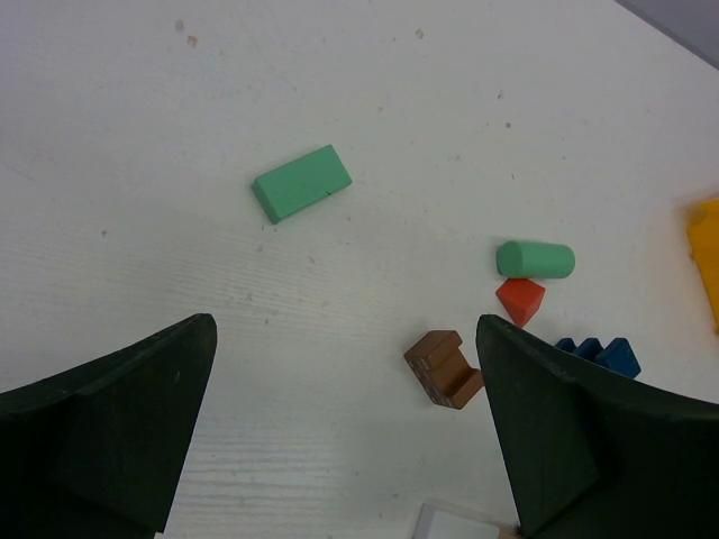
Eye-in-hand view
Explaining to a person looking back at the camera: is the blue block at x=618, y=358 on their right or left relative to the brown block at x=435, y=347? left
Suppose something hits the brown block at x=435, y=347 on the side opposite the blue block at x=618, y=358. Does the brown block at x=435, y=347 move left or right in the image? right
